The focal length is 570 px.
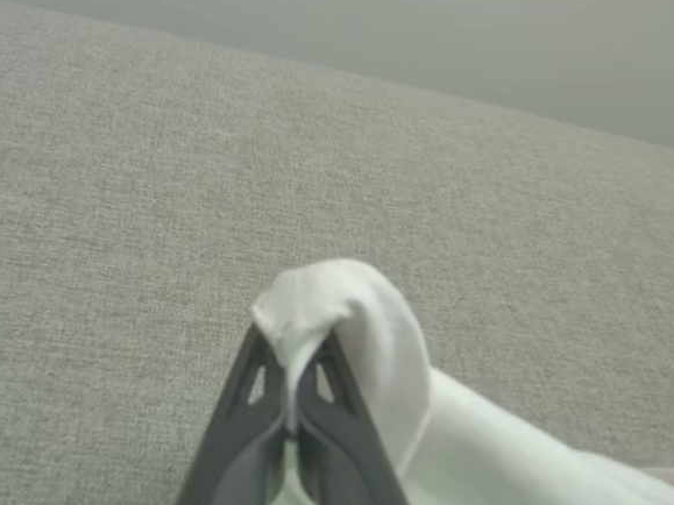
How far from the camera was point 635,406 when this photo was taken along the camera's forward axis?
7.65 inches

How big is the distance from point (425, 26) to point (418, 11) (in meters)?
0.02

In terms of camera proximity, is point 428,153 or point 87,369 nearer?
point 87,369

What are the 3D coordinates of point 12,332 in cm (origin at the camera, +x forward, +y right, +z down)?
(14.2, -8.7, 2.1)

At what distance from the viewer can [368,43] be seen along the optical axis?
580 mm

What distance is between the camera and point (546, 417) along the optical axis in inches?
7.03

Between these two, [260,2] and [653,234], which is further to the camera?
[260,2]

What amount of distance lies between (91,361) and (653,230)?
0.27 meters

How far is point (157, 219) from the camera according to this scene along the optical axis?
19.0 cm

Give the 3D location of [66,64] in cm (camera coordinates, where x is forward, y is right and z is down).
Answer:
(25.1, -12.3, -8.6)

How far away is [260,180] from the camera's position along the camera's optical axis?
223mm

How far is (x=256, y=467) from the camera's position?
6.8cm

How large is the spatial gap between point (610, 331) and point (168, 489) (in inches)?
6.68

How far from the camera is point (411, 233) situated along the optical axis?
8.92 inches

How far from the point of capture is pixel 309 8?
552 mm

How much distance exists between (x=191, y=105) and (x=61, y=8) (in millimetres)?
374

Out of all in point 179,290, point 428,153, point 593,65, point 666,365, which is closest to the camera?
point 179,290

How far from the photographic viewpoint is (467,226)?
0.797ft

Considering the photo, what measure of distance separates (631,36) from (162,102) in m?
0.53

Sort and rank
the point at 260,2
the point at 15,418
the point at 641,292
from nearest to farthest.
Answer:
the point at 15,418 → the point at 641,292 → the point at 260,2

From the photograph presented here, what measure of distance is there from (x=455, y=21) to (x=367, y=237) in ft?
1.41

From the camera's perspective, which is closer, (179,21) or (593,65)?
(179,21)

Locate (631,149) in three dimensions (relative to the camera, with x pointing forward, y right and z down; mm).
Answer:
(393, 188, -66)
